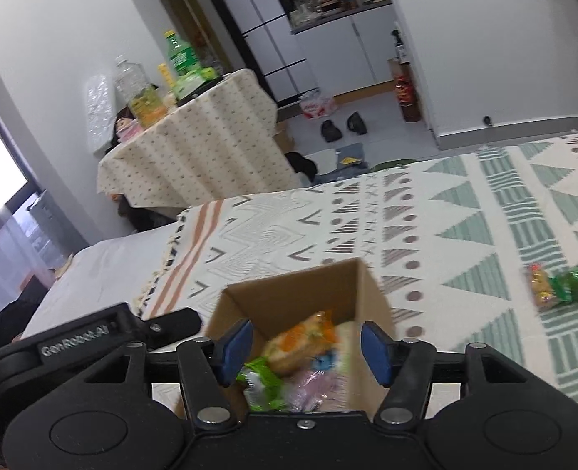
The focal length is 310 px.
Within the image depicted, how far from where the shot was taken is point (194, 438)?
48 mm

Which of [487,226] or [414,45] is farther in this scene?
[414,45]

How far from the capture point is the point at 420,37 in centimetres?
104.6

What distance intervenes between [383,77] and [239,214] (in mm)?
2234

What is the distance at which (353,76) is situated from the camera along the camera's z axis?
2.331m

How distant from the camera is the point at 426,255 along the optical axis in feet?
1.151

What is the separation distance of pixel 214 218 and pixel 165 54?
1.256 meters

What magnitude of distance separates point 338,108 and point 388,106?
1.678 ft

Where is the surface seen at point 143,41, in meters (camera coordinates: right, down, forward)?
(-0.784, -1.034, 1.283)

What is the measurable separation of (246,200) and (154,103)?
0.378 m

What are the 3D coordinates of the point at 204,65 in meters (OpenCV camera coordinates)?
(-0.876, -1.726, 2.738)

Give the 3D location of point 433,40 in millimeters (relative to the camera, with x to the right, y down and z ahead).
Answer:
(603, -847, 1036)

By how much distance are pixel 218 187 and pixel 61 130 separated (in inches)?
45.45

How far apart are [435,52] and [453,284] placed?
1233 millimetres

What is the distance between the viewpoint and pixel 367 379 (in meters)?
0.174

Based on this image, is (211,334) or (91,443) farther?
(211,334)

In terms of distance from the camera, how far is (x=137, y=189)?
781 mm

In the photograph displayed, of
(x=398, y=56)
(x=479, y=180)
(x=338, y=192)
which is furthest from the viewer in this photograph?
(x=398, y=56)

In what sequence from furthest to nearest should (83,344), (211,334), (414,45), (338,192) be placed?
1. (414,45)
2. (338,192)
3. (211,334)
4. (83,344)

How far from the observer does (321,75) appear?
240.4 centimetres

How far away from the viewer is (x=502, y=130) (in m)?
1.153

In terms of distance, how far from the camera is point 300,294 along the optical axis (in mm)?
296

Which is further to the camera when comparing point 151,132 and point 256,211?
point 151,132
